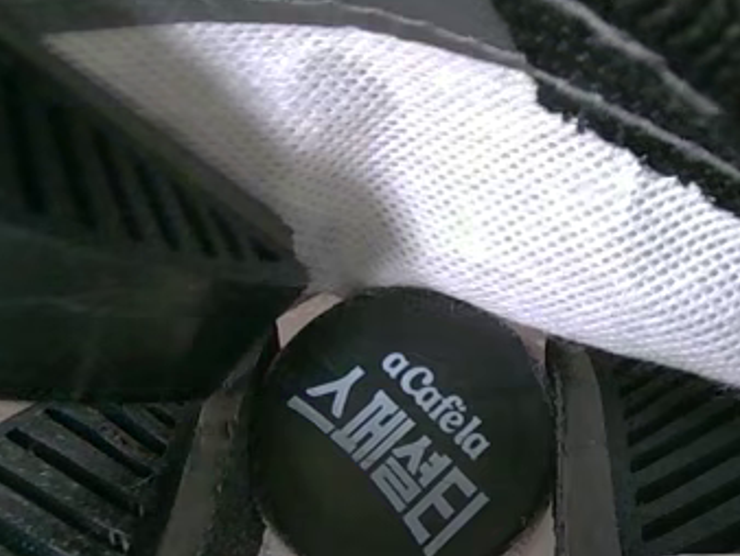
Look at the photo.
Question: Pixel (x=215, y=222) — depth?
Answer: Roughly 97 mm.

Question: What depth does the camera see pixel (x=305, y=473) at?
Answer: Roughly 104 mm.

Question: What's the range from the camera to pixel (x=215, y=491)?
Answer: Roughly 86 mm.

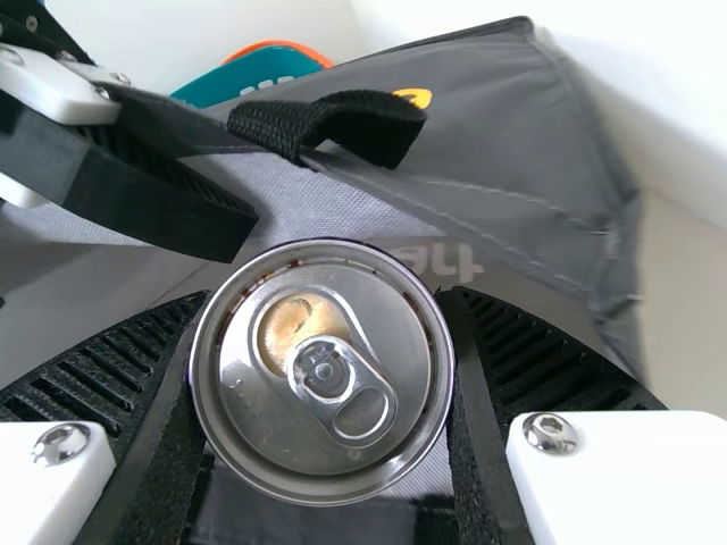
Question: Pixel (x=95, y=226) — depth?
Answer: Roughly 169 mm.

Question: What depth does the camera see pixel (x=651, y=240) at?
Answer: Roughly 362 mm.

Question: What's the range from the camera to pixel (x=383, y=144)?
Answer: Roughly 147 mm.

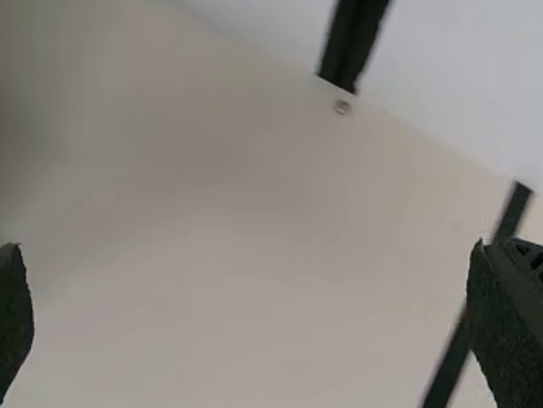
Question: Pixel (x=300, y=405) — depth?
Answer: Roughly 434 mm.

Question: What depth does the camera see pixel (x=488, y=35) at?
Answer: Roughly 441 mm.

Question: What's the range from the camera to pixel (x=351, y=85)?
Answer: Roughly 554 mm.

